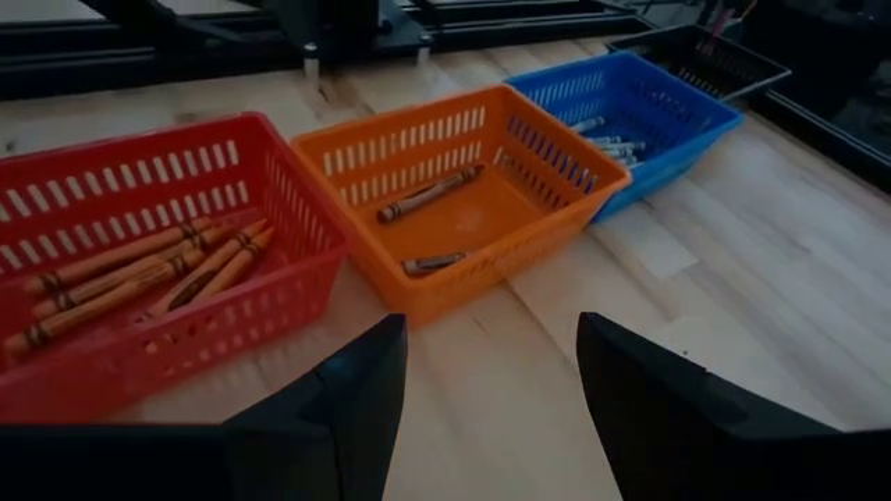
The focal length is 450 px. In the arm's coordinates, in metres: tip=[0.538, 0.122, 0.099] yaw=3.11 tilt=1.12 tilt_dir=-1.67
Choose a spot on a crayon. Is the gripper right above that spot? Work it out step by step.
Crayon: at (60, 279)
Going straight down, the gripper lands at: (443, 475)
Gap right in the picture ≈ -0.183 m
Gap up in the picture ≈ 0.073 m
Picture right, in the arm's axes = (cos(yaw), sin(yaw)) = (cos(3.11), sin(3.11)) = (-1.000, 0.032)
Picture up, in the arm's axes = (-sin(yaw), cos(yaw)) = (-0.032, -1.000)
Move = gap right * picture right + gap up * picture up = -0.183 * (-1.000, 0.032) + 0.073 * (-0.032, -1.000) = (0.181, -0.079) m
Target = tip + move = (0.538, 0.122) + (0.181, -0.079) = (0.719, 0.043) m
Distance to move = sqrt(0.181^2 + (-0.079)^2) = 0.197 m
Lined up (within 0.02 m)? 0.197 >= 0.02, so no
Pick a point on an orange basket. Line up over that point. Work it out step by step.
Orange basket: at (521, 209)
Going straight down, the gripper lands at: (443, 475)
Gap right in the picture ≈ 0.052 m
Gap up in the picture ≈ 0.172 m
Picture right, in the arm's axes = (cos(yaw), sin(yaw)) = (cos(3.11), sin(3.11)) = (-1.000, 0.032)
Picture up, in the arm's axes = (-sin(yaw), cos(yaw)) = (-0.032, -1.000)
Move = gap right * picture right + gap up * picture up = 0.052 * (-1.000, 0.032) + 0.172 * (-0.032, -1.000) = (-0.058, -0.170) m
Target = tip + move = (0.538, 0.122) + (-0.058, -0.170) = (0.480, -0.048) m
Distance to move = sqrt((-0.058)^2 + (-0.170)^2) = 0.180 m
Lined up already (within 0.02 m)? 0.180 >= 0.02, so no
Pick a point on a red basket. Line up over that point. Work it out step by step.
Red basket: at (91, 195)
Going straight down, the gripper lands at: (443, 475)
Gap right in the picture ≈ -0.175 m
Gap up in the picture ≈ 0.106 m
Picture right, in the arm's axes = (cos(yaw), sin(yaw)) = (cos(3.11), sin(3.11)) = (-1.000, 0.032)
Picture up, in the arm's axes = (-sin(yaw), cos(yaw)) = (-0.032, -1.000)
Move = gap right * picture right + gap up * picture up = -0.175 * (-1.000, 0.032) + 0.106 * (-0.032, -1.000) = (0.172, -0.112) m
Target = tip + move = (0.538, 0.122) + (0.172, -0.112) = (0.710, 0.010) m
Distance to move = sqrt(0.172^2 + (-0.112)^2) = 0.205 m
Lined up already (within 0.02 m)? 0.205 >= 0.02, so no
